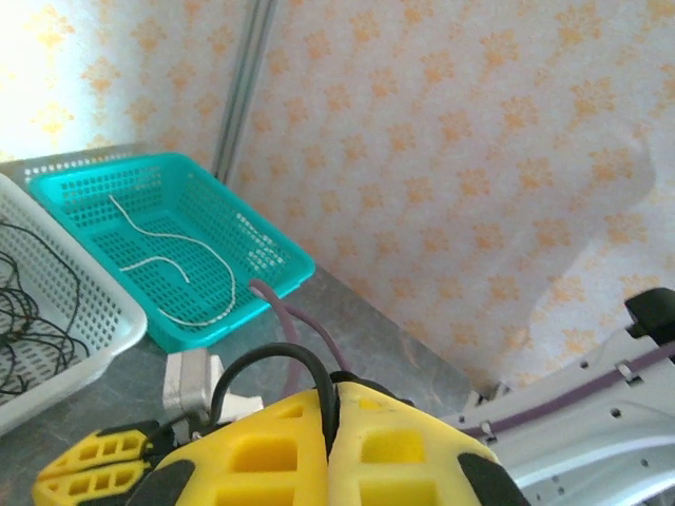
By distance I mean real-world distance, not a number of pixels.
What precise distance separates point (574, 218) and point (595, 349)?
39.3cm

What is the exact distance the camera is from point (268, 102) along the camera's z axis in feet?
2.703

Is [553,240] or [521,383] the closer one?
[553,240]

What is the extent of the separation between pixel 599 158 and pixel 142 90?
70.2cm

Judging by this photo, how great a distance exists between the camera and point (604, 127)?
55.1 centimetres

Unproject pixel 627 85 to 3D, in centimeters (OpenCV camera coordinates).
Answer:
(37.5, -21.4, 52.3)

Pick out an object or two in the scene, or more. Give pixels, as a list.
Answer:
- black cable (276,349)

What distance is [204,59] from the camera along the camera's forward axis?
73.2 cm

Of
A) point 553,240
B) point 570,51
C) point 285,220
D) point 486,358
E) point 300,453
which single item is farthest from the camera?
point 285,220

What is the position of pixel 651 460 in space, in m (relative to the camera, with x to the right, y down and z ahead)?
(0.213, 0.138, 0.275)

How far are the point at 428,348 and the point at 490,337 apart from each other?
0.112 m

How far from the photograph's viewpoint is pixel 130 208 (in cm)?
70.7

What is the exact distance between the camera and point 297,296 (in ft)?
2.412

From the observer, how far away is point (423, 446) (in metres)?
0.068

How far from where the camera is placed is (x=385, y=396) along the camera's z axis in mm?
83

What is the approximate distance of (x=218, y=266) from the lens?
712 mm

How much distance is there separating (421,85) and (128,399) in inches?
24.03

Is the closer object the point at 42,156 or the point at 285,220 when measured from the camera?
the point at 42,156
